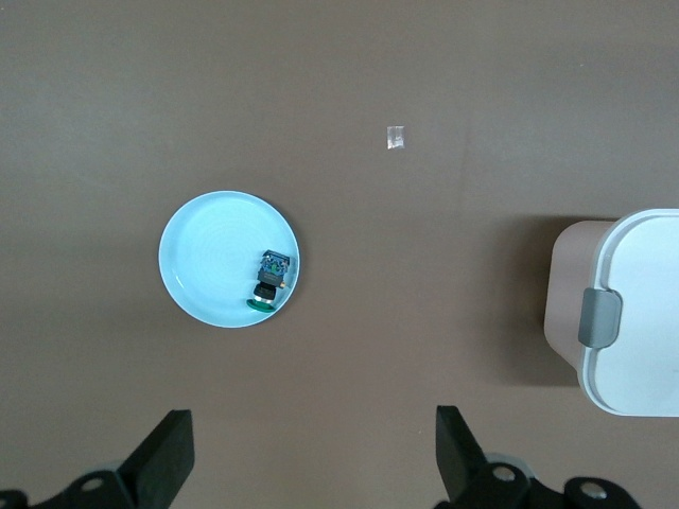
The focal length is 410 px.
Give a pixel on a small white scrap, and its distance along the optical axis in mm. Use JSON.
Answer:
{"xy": [396, 137], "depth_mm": 545}

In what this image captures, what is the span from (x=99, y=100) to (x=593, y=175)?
66.6cm

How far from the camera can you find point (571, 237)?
0.53m

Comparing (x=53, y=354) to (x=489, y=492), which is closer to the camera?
(x=489, y=492)

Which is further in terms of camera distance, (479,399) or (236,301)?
(479,399)

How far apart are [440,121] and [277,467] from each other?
55.1 centimetres

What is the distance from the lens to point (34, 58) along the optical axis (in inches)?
20.02

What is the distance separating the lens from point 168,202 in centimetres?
54.4

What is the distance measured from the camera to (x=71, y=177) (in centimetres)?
53.3

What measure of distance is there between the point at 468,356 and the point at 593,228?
9.54 inches

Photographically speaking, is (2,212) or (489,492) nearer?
(489,492)

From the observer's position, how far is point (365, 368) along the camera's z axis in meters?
0.60

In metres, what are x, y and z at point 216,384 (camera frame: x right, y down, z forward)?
(-0.181, 0.181, 0.590)

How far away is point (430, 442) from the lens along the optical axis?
62.2cm

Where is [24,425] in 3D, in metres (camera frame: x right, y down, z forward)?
(-0.457, 0.240, 0.586)

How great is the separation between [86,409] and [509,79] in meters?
0.75

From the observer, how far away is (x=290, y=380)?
0.59 meters

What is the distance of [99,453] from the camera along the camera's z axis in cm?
59.8
